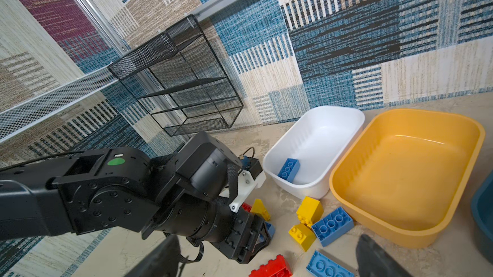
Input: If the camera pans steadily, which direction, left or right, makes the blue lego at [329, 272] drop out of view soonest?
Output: left
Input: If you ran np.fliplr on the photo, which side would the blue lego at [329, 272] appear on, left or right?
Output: left
